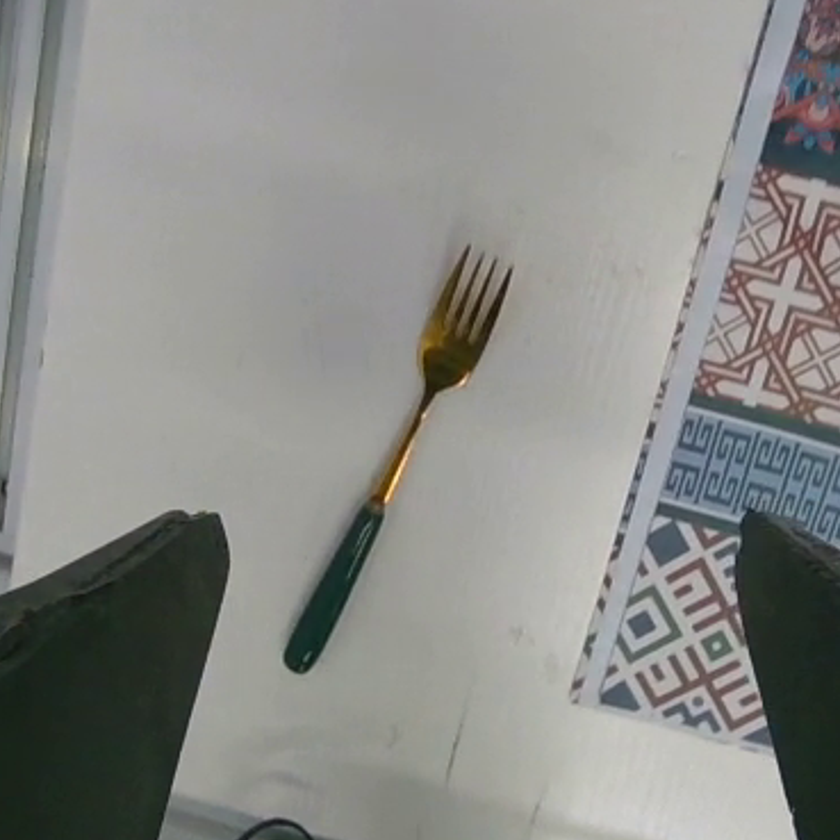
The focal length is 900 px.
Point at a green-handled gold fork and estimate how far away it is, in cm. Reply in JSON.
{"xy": [463, 317], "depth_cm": 33.7}
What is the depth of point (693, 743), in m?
0.365
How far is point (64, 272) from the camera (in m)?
0.359
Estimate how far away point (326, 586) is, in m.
0.365
